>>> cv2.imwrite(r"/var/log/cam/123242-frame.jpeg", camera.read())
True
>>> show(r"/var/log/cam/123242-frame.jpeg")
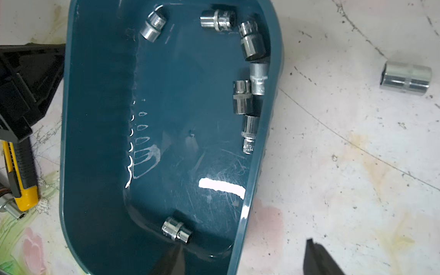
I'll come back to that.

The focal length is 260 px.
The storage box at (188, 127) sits ten inches from the camera.
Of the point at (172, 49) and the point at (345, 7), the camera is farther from the point at (172, 49).
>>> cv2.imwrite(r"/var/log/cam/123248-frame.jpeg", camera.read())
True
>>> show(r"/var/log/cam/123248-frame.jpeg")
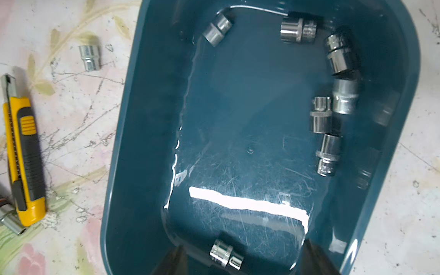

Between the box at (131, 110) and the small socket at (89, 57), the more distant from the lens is the small socket.
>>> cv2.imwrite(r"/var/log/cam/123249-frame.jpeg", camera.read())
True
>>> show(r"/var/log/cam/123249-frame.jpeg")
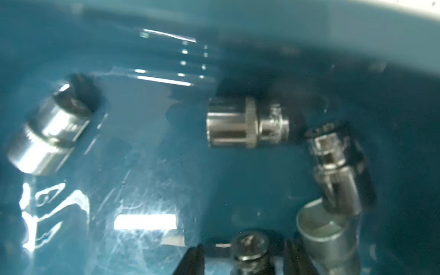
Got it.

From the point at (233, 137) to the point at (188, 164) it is one inch.
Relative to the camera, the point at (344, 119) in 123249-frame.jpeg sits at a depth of three inches.
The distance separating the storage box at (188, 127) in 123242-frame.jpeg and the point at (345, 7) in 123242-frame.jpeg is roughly six inches.
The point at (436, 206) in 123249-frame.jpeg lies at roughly three inches from the camera.
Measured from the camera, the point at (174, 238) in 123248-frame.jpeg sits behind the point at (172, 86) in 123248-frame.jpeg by two inches.
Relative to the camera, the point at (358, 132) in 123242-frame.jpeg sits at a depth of seven inches.
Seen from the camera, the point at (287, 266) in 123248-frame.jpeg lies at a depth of nine inches.
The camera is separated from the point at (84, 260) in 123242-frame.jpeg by ten inches.
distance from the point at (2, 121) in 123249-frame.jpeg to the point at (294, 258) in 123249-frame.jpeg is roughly four inches
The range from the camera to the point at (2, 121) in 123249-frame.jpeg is four inches.
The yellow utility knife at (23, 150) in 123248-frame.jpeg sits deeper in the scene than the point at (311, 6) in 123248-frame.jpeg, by five inches.
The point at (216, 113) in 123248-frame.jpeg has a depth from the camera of nine inches.
